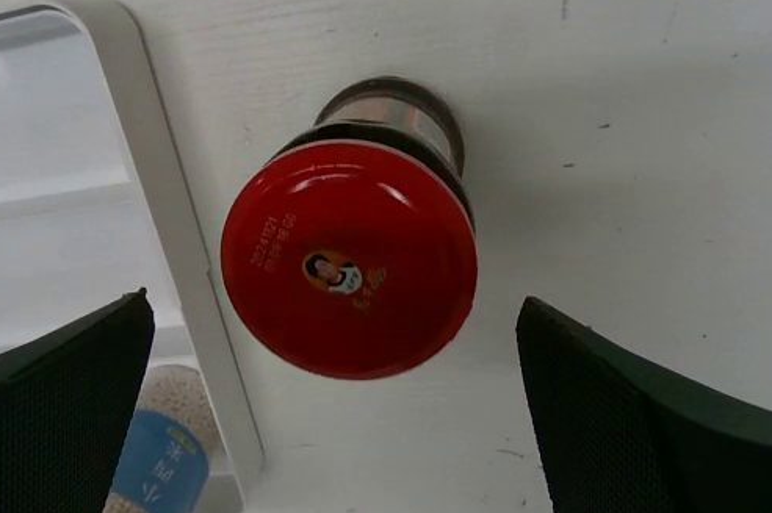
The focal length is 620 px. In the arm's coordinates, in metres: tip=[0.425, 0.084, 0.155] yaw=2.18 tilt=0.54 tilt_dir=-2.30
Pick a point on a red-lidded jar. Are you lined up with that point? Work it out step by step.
Red-lidded jar: pixel (349, 252)
Spot straight below the gripper: (339, 292)
Error right in the picture: about 0.002 m
Error up in the picture: about 0.010 m
Picture right, in the arm's axes = (cos(yaw), sin(yaw)) = (cos(2.18), sin(2.18)) = (-0.572, 0.820)
Picture up, in the arm's axes = (-sin(yaw), cos(yaw)) = (-0.820, -0.572)
Move = error right * picture right + error up * picture up = 0.002 * (-0.572, 0.820) + 0.010 * (-0.820, -0.572) = (-0.009, -0.004) m
Target = tip + move = (0.425, 0.084) + (-0.009, -0.004) = (0.416, 0.080) m
Distance to move = sqrt((-0.009)^2 + (-0.004)^2) = 0.010 m
Lined up (within 0.02 m)? 0.010 < 0.02, so yes
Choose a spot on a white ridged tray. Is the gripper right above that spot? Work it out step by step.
White ridged tray: pixel (22, 191)
Spot straight below the gripper: (339, 292)
Error right in the picture: about -0.181 m
Error up in the picture: about -0.019 m, after correcting for the viewing angle (in raw pixels, the point is above the landing spot)
Picture right, in the arm's axes = (cos(yaw), sin(yaw)) = (cos(2.18), sin(2.18)) = (-0.572, 0.820)
Picture up, in the arm's axes = (-sin(yaw), cos(yaw)) = (-0.820, -0.572)
Move = error right * picture right + error up * picture up = -0.181 * (-0.572, 0.820) + (-0.019) * (-0.820, -0.572) = (0.119, -0.138) m
Target = tip + move = (0.425, 0.084) + (0.119, -0.138) = (0.544, -0.054) m
Distance to move = sqrt(0.119^2 + (-0.138)^2) = 0.182 m
Lined up (within 0.02 m)? 0.182 >= 0.02, so no
